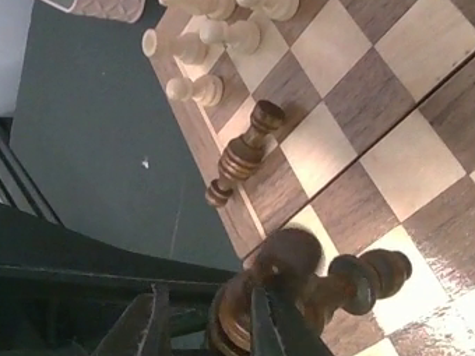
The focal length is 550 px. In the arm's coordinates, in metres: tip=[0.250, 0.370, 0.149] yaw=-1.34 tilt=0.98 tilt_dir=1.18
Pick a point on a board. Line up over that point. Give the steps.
Board: pixel (461, 91)
Where the gripper would land: (396, 272)
Offset right in the picture ≈ -0.010 m, after correcting for the viewing angle (in raw pixels, the point is right of the landing spot)
Offset up in the picture ≈ 0.049 m
Picture right, in the arm's axes = (cos(yaw), sin(yaw)) = (cos(-1.34), sin(-1.34)) = (0.229, -0.973)
Picture up, in the arm's axes = (-sin(yaw), cos(yaw)) = (0.973, 0.229)
Move = offset right × picture right + offset up × picture up = -0.010 × (0.229, -0.973) + 0.049 × (0.973, 0.229) = (0.045, 0.021) m
New position = tip + move = (0.250, 0.370) + (0.045, 0.021) = (0.295, 0.391) m
Length of the move = √(0.045² + 0.021²) = 0.050 m
Lined up before the move (within 0.02 m)? 0.050 ≥ 0.02, so no
